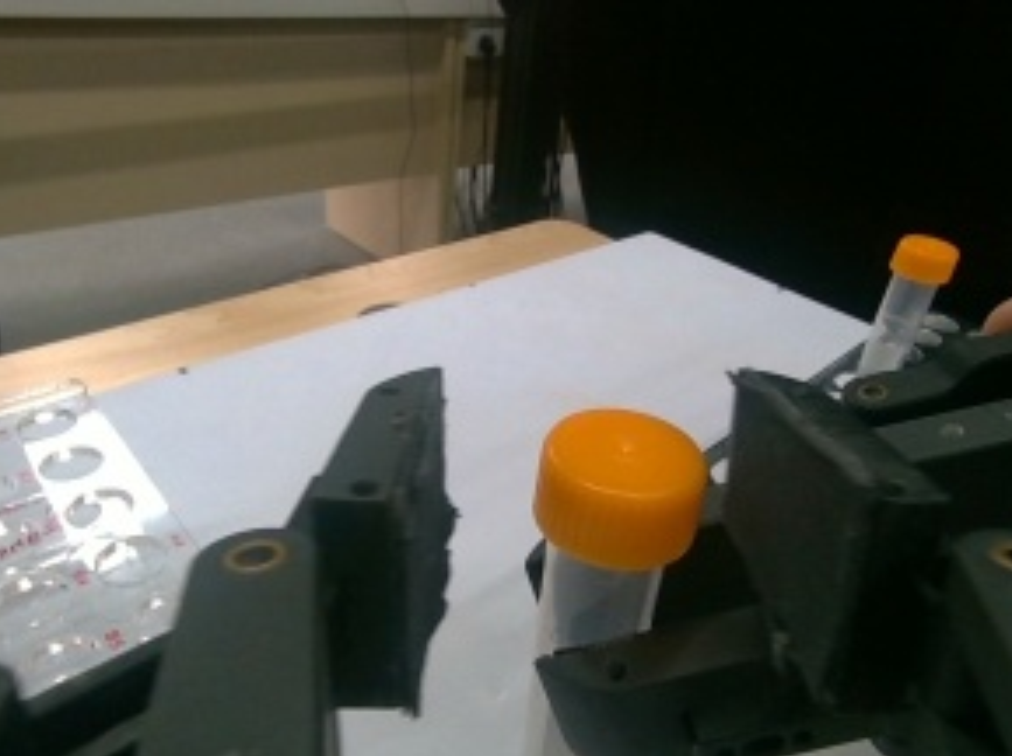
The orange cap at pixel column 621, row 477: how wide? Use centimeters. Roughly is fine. 2 cm
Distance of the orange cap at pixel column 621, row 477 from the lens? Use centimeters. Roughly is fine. 9 cm
